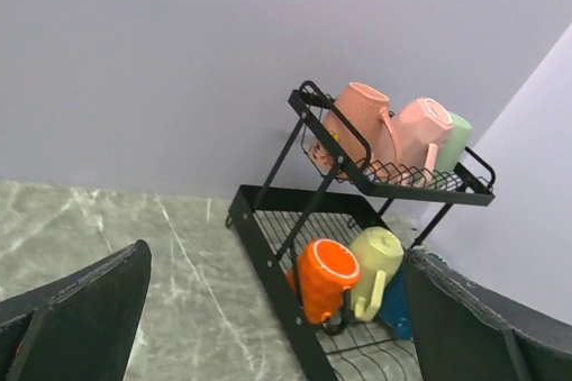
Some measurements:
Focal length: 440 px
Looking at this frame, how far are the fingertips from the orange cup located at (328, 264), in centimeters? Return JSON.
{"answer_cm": 42.5}

